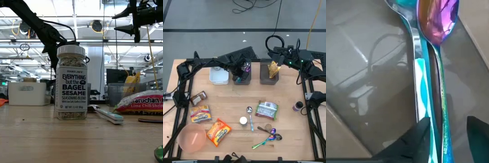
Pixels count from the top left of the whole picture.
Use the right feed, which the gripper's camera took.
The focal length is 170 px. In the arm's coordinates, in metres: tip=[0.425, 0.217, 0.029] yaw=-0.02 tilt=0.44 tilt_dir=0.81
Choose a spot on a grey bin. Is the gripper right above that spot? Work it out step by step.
Grey bin: pixel (329, 76)
Going straight down, the gripper lands at: (442, 119)
Gap right in the image ≈ -0.077 m
Gap up in the image ≈ 0.030 m
Image right, in the arm's axes = (cos(yaw), sin(yaw)) = (cos(-0.02), sin(-0.02)) = (1.000, -0.020)
Image up, in the arm's axes = (-sin(yaw), cos(yaw)) = (0.020, 1.000)
Move = gap right × image right + gap up × image up = -0.077 × (1.000, -0.020) + 0.030 × (0.020, 1.000) = (-0.076, 0.032) m
Goal = tip + move = (0.425, 0.217) + (-0.076, 0.032) = (0.349, 0.249) m
Length of the move = √((-0.076)² + 0.032²) = 0.082 m
Lined up (within 0.02 m)? 0.082 ≥ 0.02, so no
